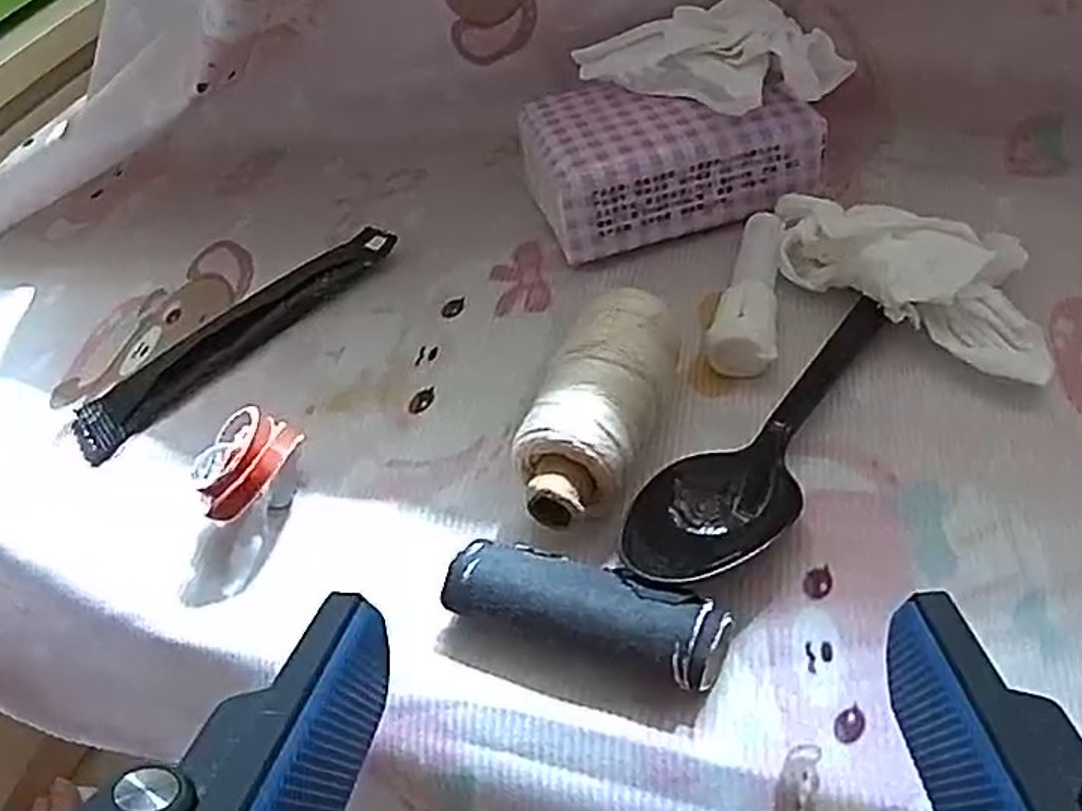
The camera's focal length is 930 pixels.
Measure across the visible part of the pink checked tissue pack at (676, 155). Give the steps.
True size ≈ 3.7 cm
Edge pixels: (660, 97), (697, 230)
Size in the image = √((697 - 660)² + (230 - 97)²) = 138 px
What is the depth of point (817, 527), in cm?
17.1
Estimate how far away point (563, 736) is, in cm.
14.4
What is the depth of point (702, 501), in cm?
16.7
